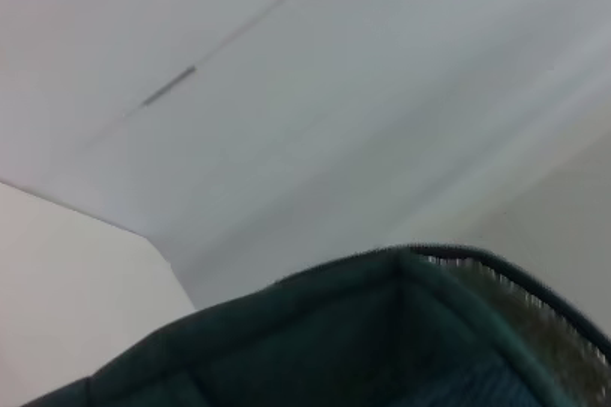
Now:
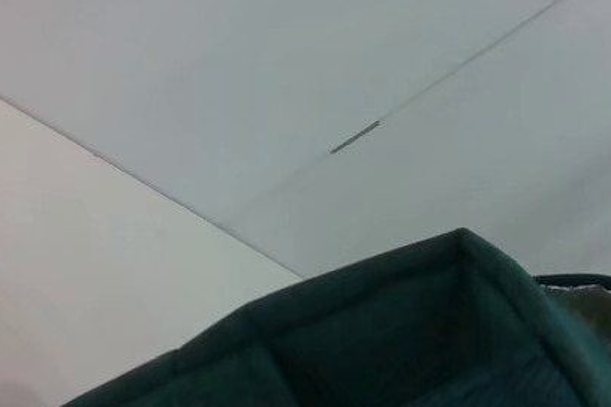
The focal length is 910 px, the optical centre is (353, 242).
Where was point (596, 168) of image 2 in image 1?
[437, 96]
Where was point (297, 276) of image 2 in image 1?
[130, 232]
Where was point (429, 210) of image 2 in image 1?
[266, 152]
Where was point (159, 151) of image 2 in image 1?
out of view
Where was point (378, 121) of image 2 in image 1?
[192, 67]
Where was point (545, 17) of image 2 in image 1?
out of view
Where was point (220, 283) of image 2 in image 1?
[29, 255]
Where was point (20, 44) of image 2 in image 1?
out of view
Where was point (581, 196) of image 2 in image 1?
[426, 125]
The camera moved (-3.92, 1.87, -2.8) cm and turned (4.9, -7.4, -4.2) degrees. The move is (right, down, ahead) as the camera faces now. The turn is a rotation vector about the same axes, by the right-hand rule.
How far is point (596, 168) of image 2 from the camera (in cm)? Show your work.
Same point in image 1: (437, 96)
Lens distortion: small
Without the rotation = (437, 96) rotated by (-4.9, 7.4, 4.2) degrees = (564, 184)
Disparity in x = 564 - 596 = -32 px
Pixels from centre = 564 - 353 = 211 px
Depth = (focal length * move right - pixels from centre * move ahead) / disparity = (910 * (-3.92) - 211 * (-2.8)) / (-32) = (-3567.2 - (-590.8)) / (-32) = -2976.4 / (-32) = 93.0 cm
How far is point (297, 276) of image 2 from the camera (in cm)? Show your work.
Same point in image 1: (130, 232)
Lens distortion: small
Without the rotation = (130, 232) rotated by (-4.9, 7.4, 4.2) degrees = (250, 298)
Disparity in x = 250 - 297 = -47 px
Pixels from centre = 250 - 353 = -103 px
Depth = (focal length * move right - pixels from centre * move ahead) / disparity = (910 * (-3.92) - (-103) * (-2.8)) / (-47) = (-3567.2 - 288.4) / (-47) = -3855.6 / (-47) = 82.0 cm
